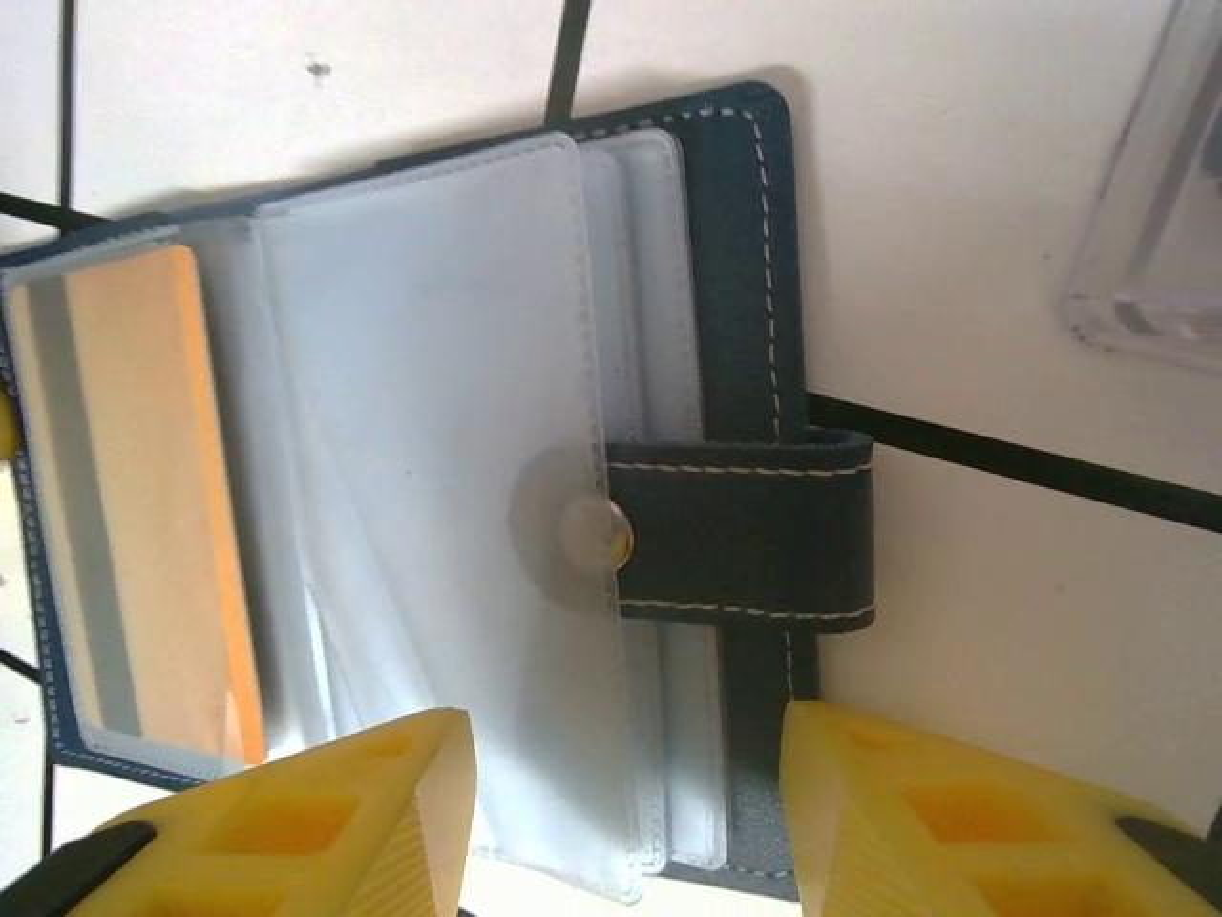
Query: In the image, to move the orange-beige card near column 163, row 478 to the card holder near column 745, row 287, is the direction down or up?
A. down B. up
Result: B
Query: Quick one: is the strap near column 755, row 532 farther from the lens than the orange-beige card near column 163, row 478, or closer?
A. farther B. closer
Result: B
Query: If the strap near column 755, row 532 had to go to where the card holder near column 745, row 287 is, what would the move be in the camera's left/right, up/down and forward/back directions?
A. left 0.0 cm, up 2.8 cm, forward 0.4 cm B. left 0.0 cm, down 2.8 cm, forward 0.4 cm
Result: A
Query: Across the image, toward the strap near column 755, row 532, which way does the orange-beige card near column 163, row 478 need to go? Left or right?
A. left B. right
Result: B
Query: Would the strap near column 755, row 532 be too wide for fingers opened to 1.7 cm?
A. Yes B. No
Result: A
